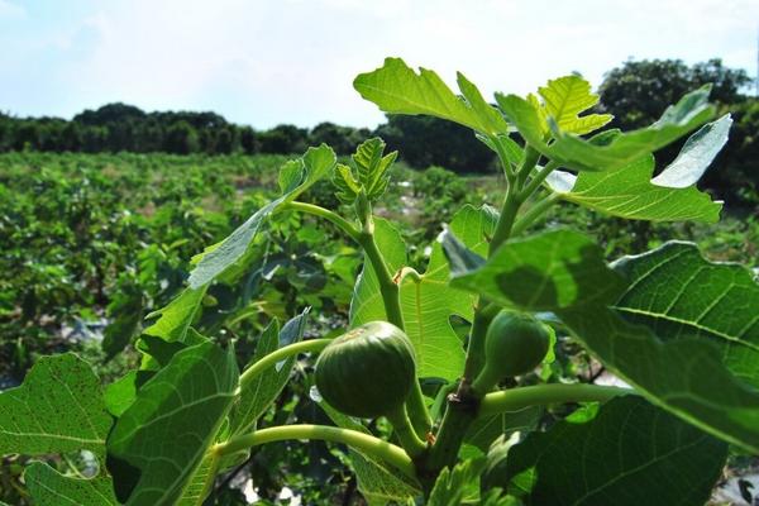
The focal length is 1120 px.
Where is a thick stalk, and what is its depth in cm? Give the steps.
Position in the image: (475, 351)
Edges: (426, 490), (528, 146)
Span in pixels = √((528 − 426)² + (490 − 146)²) = 359 px
Actual span ≈ 16.1 cm
Depth = focal length × actual span ÷ span in pixels = 1120 × 16.1 ÷ 359 = 50.2 cm
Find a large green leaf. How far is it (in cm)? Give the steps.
Position in the image: (617, 143)
Edges: (524, 135), (711, 115)
Span in pixels = √((711 − 524)² + (135 − 115)²) = 188 px
Actual span ≈ 7.4 cm
Depth = focal length × actual span ÷ span in pixels = 1120 × 7.4 ÷ 188 = 44.1 cm
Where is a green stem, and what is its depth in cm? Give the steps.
Position in the image: (396, 320)
Edges: (368, 227), (424, 434)
Span in pixels = √((424 − 368)² + (434 − 227)²) = 214 px
Actual span ≈ 10.2 cm
Depth = focal length × actual span ÷ span in pixels = 1120 × 10.2 ÷ 214 = 53.4 cm
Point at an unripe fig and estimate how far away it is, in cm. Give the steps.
Position in the image: (367, 371)
Edges: (323, 396), (411, 345)
Span in pixels = √((411 − 323)² + (396 − 345)²) = 102 px
Actual span ≈ 4.5 cm
Depth = focal length × actual span ÷ span in pixels = 1120 × 4.5 ÷ 102 = 49.4 cm
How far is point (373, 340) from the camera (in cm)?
49.7
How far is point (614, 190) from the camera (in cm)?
55.3
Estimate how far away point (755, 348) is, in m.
0.455
